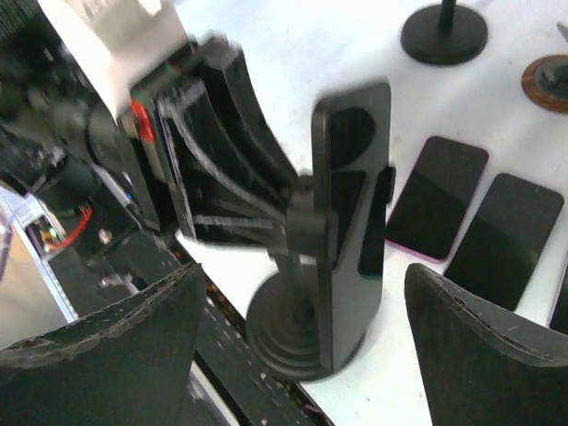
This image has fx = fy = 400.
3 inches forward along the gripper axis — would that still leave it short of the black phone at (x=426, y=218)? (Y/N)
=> Y.
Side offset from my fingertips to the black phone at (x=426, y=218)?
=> Right 5.0 inches.
